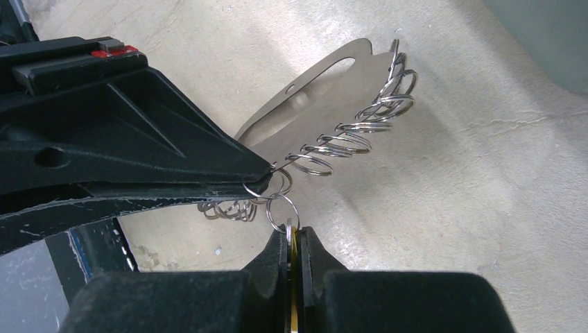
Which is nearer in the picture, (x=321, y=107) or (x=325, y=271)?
(x=325, y=271)

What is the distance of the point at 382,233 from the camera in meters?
0.19

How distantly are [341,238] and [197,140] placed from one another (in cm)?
11.2

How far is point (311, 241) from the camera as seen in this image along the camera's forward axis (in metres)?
0.11

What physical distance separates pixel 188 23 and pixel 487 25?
0.712ft

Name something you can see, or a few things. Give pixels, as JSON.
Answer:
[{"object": "small split ring", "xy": [279, 183]}]

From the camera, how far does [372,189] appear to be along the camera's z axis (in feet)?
0.62

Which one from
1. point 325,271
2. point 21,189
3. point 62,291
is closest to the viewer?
point 325,271

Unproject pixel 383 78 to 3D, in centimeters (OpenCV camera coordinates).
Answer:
(4.2, -4.6, 14.9)

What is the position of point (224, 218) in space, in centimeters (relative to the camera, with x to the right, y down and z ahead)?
(-6.0, 3.7, 23.8)

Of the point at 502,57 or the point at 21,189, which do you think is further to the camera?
the point at 502,57

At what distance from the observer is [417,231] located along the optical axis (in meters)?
0.18

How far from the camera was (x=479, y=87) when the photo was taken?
16.2cm

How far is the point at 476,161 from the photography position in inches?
6.46

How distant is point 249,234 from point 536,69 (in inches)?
8.00

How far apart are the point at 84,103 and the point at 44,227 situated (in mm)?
53

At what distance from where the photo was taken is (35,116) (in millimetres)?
112

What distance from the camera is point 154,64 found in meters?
0.27
